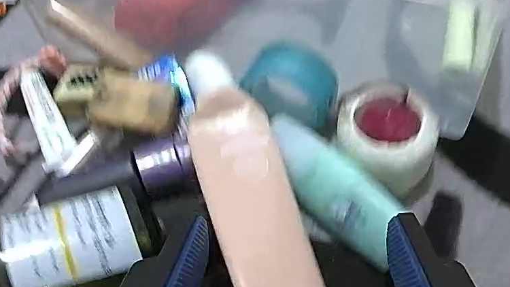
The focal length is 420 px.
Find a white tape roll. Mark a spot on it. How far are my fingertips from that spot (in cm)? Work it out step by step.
Where the fingertips would meet: pixel (295, 236), depth: about 12.9 cm
White tape roll: pixel (398, 164), depth: about 14.2 cm
Forward = object depth - fingertip depth = 14.2 - 12.9 = 1.3 cm
Right of the fingertips: about 3.6 cm
Down from the fingertips: about -2.1 cm
Total distance = sqrt(forward^2 + right^2 + down^2) = sqrt(1.3^2 + 3.6^2 + (-2.1)^2) = 4.4 cm
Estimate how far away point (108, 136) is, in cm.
17.9
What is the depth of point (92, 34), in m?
0.198
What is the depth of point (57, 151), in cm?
17.8
